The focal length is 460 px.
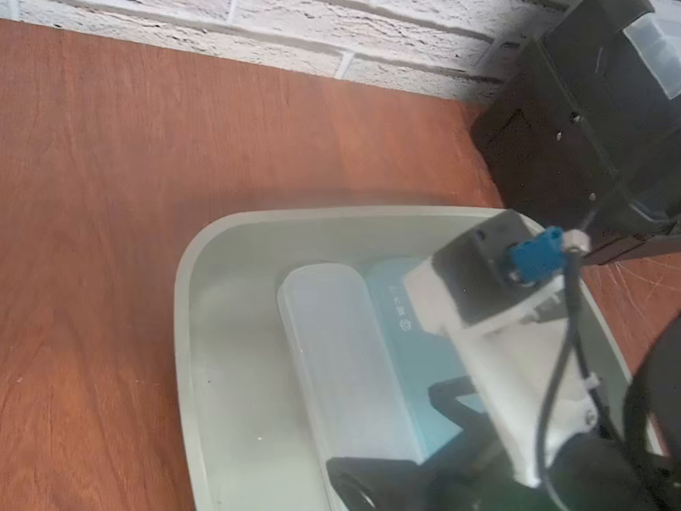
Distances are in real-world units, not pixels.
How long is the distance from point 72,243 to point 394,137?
33.3cm

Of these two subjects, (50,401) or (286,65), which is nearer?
(50,401)

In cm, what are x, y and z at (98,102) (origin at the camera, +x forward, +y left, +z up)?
(37.1, 20.3, 11.9)

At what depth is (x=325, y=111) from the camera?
19.03 inches

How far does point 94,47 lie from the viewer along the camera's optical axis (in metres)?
0.39

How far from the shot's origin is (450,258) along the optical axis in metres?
0.18

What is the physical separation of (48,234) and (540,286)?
306 mm

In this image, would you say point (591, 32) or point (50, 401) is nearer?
point (50, 401)

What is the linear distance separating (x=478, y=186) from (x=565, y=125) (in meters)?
0.10

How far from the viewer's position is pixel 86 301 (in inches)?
11.54

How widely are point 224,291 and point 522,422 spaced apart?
0.23 m

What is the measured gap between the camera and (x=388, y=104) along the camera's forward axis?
1.735 ft

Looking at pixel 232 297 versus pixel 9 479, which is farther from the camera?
pixel 232 297

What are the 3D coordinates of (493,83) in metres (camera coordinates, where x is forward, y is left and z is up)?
(0.615, -0.186, 0.198)

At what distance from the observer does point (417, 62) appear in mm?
553

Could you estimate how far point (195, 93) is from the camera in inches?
16.54

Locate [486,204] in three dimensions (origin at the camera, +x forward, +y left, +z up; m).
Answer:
(0.519, -0.152, 0.048)

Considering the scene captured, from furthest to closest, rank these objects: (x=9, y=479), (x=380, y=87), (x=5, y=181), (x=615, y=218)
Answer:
(x=380, y=87) → (x=615, y=218) → (x=5, y=181) → (x=9, y=479)

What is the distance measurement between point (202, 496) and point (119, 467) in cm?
7.7

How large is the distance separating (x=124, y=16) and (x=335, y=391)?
1.189 feet

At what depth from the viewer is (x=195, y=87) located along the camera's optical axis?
424 millimetres

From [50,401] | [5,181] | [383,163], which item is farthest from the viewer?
[383,163]

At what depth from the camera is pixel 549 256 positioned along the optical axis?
0.16 m
